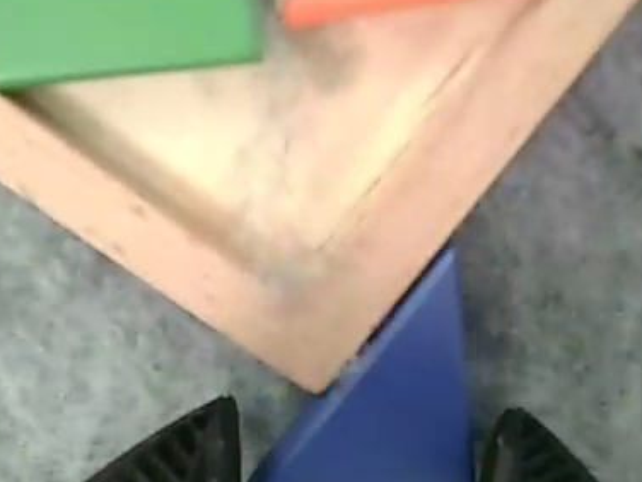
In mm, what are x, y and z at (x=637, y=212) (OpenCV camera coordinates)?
(46, -4, 117)

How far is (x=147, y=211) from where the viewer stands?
106 millimetres

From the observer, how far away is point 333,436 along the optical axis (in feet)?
0.365

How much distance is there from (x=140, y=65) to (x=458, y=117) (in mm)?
42

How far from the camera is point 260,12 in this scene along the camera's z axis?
108 millimetres

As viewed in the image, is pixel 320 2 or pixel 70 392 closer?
pixel 320 2

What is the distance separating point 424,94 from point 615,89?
0.027 metres

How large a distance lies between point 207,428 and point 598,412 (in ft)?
0.201

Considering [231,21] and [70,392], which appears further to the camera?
[70,392]

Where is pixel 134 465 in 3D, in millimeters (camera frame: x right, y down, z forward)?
(-25, 30, 102)

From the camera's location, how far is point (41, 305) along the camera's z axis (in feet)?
0.384

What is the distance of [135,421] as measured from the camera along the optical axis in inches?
4.77

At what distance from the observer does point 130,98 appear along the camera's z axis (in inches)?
4.31

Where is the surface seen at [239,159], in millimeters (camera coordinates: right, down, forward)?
(-12, -12, 112)

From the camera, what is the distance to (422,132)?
4.30 inches

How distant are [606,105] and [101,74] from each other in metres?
0.070

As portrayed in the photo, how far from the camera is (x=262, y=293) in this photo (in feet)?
0.356

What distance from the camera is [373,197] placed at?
0.110 meters
